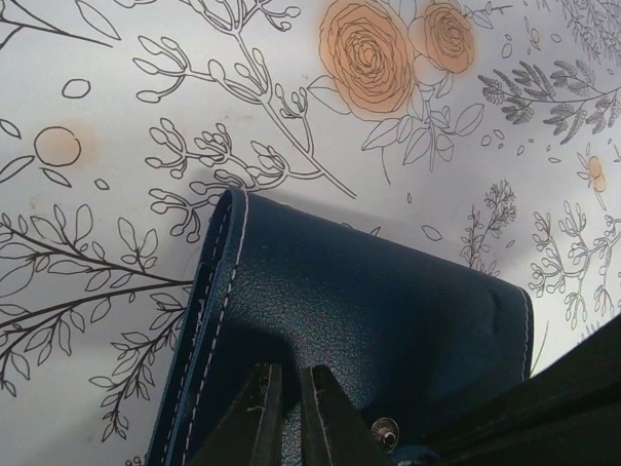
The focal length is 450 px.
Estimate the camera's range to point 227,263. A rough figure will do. Approximately 9 centimeters.
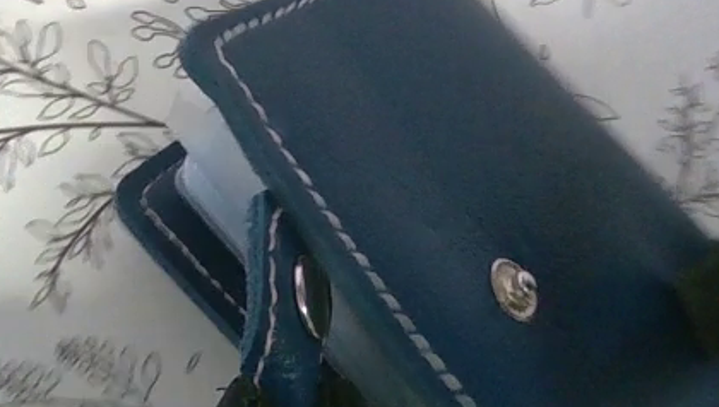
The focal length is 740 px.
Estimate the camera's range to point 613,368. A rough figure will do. Approximately 11 centimeters.
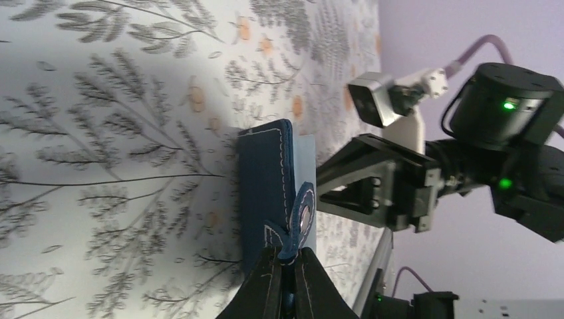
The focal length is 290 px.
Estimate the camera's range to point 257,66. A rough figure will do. Approximately 21 centimeters.
